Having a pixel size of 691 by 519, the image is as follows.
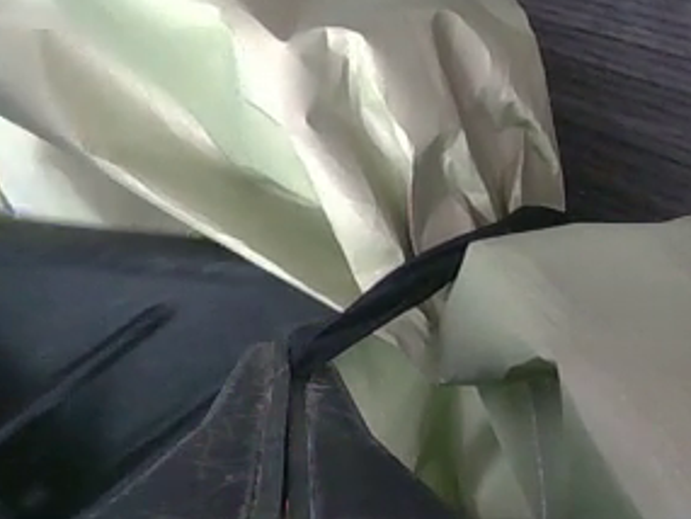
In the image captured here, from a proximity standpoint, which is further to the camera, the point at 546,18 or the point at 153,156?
the point at 546,18

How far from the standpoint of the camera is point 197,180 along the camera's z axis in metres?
0.17

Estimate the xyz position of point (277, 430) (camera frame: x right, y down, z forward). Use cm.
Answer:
(-0.8, 1.9, 10.6)

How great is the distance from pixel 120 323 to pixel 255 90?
0.179ft

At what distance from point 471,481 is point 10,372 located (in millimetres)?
88

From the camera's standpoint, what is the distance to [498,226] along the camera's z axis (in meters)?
0.15

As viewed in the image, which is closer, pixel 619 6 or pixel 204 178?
pixel 204 178

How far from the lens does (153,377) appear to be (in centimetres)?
17.9

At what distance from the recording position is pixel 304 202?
0.541 ft

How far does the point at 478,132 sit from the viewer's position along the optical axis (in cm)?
15.6

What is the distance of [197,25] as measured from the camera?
15.7 cm

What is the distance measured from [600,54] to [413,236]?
0.285ft

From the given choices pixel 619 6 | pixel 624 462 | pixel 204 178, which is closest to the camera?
pixel 624 462

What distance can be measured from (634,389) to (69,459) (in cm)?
10.9

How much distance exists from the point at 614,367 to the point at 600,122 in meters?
0.10

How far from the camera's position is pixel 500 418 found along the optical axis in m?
0.14

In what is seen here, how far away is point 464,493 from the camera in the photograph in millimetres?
152

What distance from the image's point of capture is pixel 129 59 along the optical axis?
173mm

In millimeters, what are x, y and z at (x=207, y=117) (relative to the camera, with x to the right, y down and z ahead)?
(-25, -25, 168)

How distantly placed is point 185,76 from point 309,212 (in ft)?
0.11

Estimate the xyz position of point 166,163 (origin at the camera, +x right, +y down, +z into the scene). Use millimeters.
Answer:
(-33, -17, 171)

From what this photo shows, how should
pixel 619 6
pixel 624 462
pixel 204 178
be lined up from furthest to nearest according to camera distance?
1. pixel 619 6
2. pixel 204 178
3. pixel 624 462

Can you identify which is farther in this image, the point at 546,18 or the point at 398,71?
the point at 546,18
